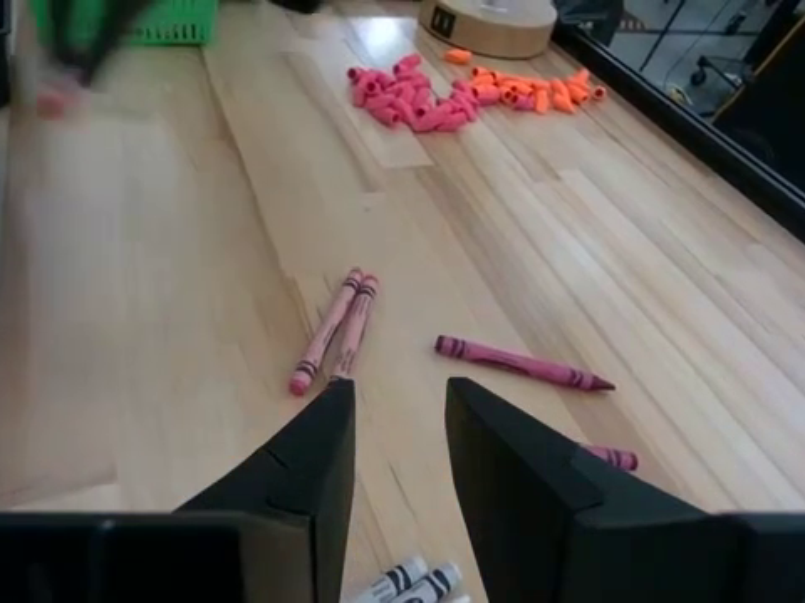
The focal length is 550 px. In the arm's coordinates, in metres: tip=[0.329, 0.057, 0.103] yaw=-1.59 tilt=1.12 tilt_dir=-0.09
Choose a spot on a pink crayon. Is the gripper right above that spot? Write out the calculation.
Pink crayon: pixel (368, 290)
Spot straight below the gripper: (340, 584)
Gap right in the image ~ 0.011 m
Gap up in the image ~ 0.143 m
Image right, in the arm's axes = (cos(yaw), sin(yaw)) = (cos(-1.59), sin(-1.59)) = (-0.019, -1.000)
Image up, in the arm's axes = (-sin(yaw), cos(yaw)) = (1.000, -0.019)
Move = gap right * image right + gap up * image up = 0.011 * (-0.019, -1.000) + 0.143 * (1.000, -0.019) = (0.143, -0.014) m
Target = tip + move = (0.329, 0.057) + (0.143, -0.014) = (0.472, 0.043) m
Distance to move = sqrt(0.143**2 + (-0.014)**2) = 0.144 m
Lined up (within 0.02 m)? 0.144 >= 0.02, so no
